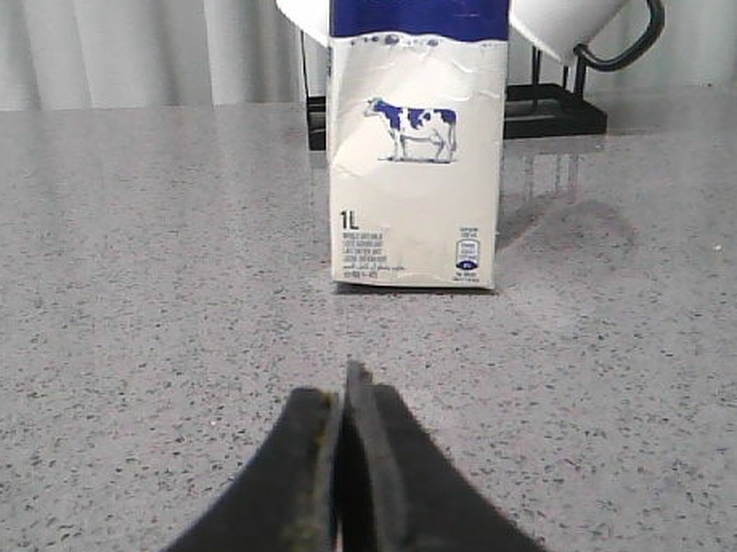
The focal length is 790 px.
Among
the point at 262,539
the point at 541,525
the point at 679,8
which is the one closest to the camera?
the point at 262,539

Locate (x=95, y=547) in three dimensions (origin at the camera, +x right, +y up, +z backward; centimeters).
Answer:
(-7.5, -7.5, -21.7)

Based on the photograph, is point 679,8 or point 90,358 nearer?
point 90,358

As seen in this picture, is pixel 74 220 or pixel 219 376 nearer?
pixel 219 376

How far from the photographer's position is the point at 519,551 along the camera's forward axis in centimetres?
7.4

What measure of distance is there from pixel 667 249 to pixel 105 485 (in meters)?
0.285

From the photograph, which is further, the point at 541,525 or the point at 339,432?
the point at 541,525

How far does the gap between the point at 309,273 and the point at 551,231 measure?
5.29 inches

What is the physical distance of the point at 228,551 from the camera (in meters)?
0.072

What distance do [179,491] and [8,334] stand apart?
0.142m

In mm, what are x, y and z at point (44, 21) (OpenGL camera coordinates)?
(-304, 238, -726)

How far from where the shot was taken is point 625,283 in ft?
1.186

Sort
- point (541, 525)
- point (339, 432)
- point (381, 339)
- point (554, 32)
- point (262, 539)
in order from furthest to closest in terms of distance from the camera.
point (554, 32), point (381, 339), point (541, 525), point (339, 432), point (262, 539)

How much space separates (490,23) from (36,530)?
236 millimetres

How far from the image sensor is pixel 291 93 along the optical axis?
2.513 feet

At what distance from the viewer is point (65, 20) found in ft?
2.367

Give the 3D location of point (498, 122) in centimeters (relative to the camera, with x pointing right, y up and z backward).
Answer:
(5.3, 6.2, -32.1)

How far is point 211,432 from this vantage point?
0.869ft

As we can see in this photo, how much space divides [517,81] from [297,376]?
0.536m

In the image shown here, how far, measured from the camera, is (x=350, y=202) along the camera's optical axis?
33.9cm

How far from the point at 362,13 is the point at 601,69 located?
305 mm

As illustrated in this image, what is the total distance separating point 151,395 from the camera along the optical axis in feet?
0.939

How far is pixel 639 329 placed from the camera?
1.051ft
